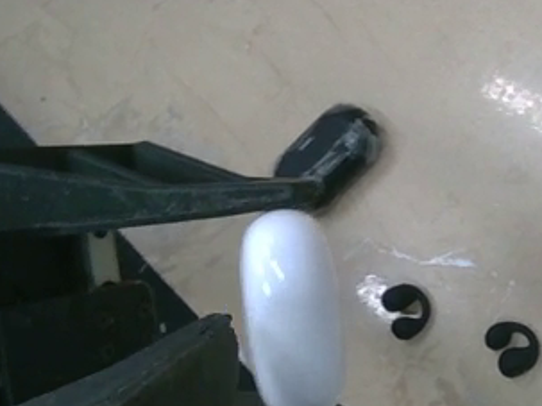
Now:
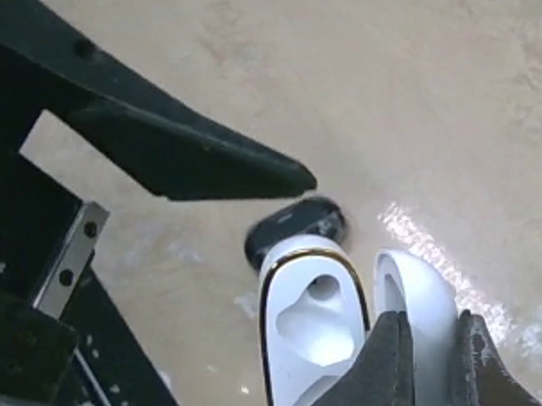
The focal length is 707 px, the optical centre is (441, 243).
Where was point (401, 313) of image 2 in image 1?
moved
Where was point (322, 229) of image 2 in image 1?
[349, 145]
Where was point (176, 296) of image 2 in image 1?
[225, 261]
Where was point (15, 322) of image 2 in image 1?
moved
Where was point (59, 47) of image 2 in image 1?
moved
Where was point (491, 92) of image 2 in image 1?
out of view
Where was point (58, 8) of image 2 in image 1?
out of view
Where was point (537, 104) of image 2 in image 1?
out of view
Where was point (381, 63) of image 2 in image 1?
out of view
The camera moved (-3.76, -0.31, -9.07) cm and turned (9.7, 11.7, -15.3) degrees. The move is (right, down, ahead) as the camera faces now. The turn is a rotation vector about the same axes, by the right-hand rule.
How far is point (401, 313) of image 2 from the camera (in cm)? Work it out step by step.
In image 1: it moved, so can't triangulate
Estimated depth ≈ 13.9 cm
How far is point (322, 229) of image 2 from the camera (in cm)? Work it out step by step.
In image 1: (349, 145)
Lens distortion: small
Without the rotation = (349, 145) rotated by (-9.7, -11.7, 15.3) degrees = (214, 221)
Disparity in x = 214 - 322 = -108 px
Pixels from centre = 214 - 441 = -227 px
Depth = (focal length × move right - pixels from centre × move ahead) / disparity = (707 × (-3.76) - (-227) × (-9.07)) / (-108) = (-2658.32 - 2058.89) / (-108) = -4717.21 / (-108) = 43.7 cm
